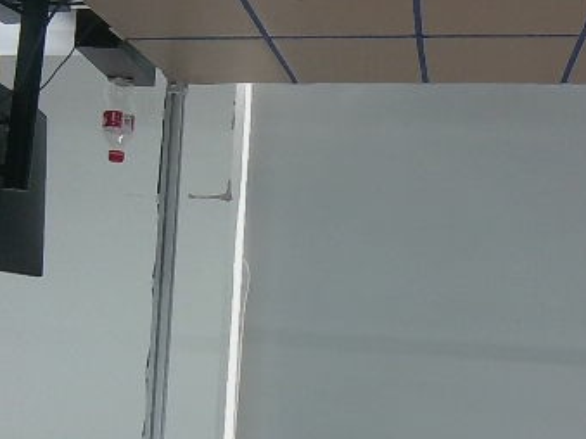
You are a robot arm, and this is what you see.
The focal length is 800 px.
**Distance to pixel (453, 407) exceeds distance to pixel (234, 68) by how much? I need it in feet. No need to be exact. Leave out the unit.**
3

**How far away does pixel (137, 286) sit from the point where this was shot? I need it in feet. No need to be exact. Leave out the unit.**
9

**Camera distance of pixel (358, 132)? I need it in feet. No need to be exact. Leave out the unit.**
9

**Straight-line distance, pixel (453, 407) to pixel (256, 31)? I need it in feet. No need to be exact. Leave out the unit.**
5

**Judging by depth only, is pixel (256, 31) nearer to the viewer than pixel (220, 348)?**
yes

